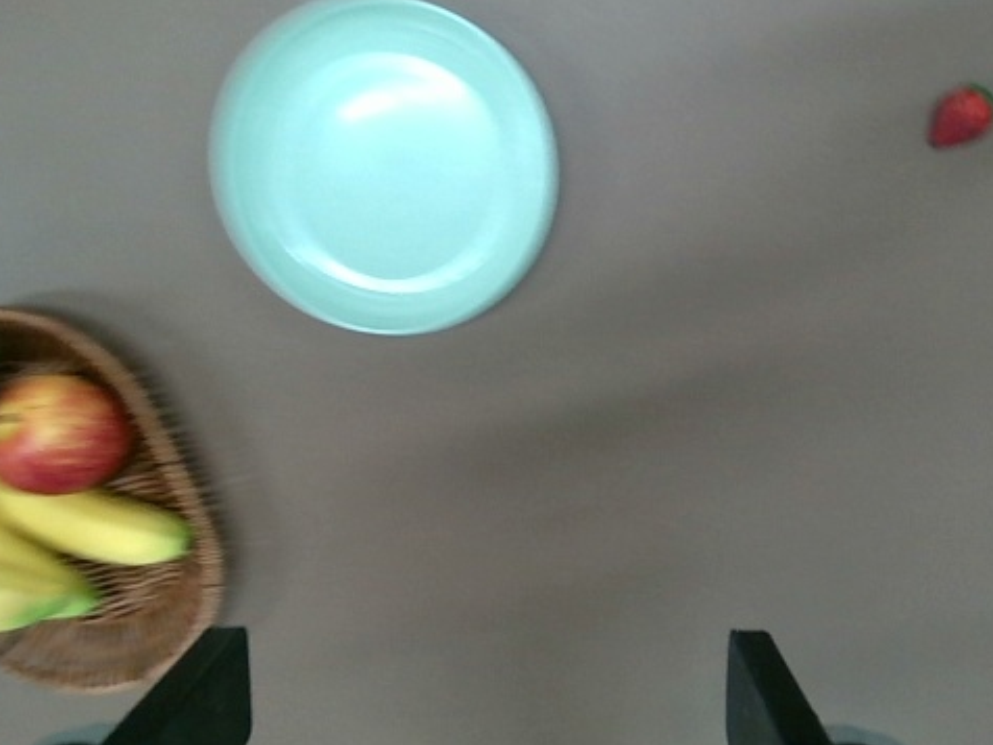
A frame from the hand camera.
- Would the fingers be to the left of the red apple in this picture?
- Nope
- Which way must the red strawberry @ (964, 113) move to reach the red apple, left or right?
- Left
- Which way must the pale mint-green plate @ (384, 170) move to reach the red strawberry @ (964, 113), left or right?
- Right
